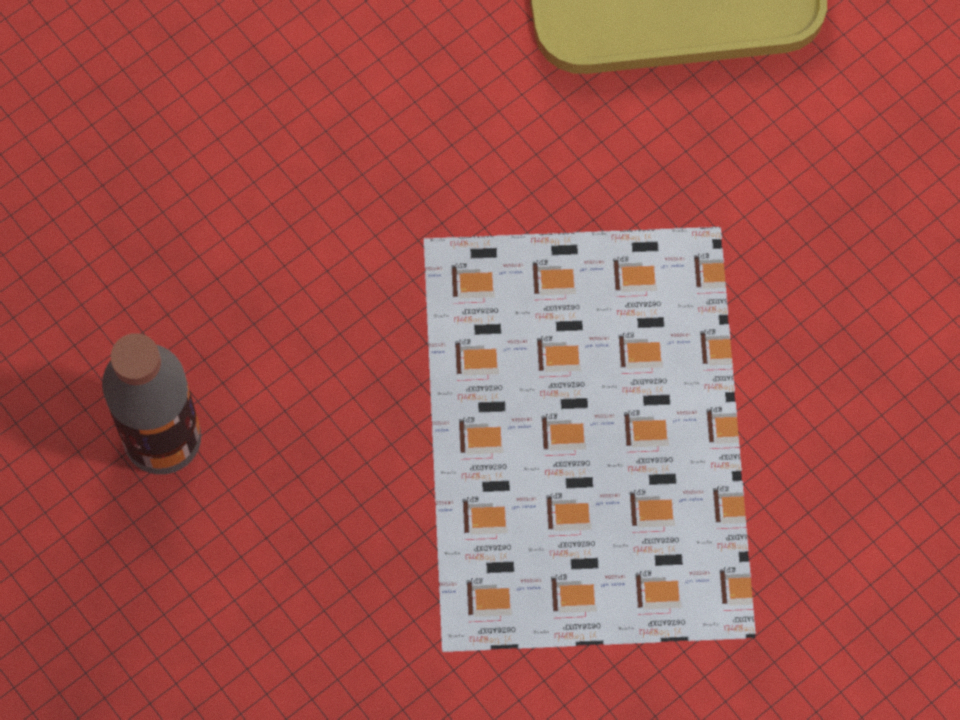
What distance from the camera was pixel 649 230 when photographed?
1819 mm

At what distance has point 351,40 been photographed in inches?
73.42

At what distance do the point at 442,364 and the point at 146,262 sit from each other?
22.1cm

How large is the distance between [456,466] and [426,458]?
0.021 metres

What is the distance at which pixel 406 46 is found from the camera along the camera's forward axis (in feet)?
6.115

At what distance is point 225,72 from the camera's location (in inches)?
73.03

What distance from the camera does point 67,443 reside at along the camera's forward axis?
1761 millimetres

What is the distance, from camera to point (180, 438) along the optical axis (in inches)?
67.03

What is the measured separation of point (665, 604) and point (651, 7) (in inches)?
17.52

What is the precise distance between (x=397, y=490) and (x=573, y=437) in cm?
12.6

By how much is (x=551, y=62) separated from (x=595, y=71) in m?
0.033

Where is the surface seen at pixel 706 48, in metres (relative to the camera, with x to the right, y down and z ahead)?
(0.163, -0.224, 1.850)

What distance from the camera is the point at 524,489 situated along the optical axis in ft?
5.757

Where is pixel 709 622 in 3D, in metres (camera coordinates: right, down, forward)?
(0.154, 0.176, 1.726)

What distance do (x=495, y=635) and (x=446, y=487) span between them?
0.355 feet

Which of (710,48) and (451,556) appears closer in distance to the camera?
(451,556)

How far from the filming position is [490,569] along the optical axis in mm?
1736

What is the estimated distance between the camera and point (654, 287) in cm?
180.5

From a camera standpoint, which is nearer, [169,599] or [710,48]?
[169,599]

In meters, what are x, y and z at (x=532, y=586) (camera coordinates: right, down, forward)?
(0.035, 0.152, 1.733)
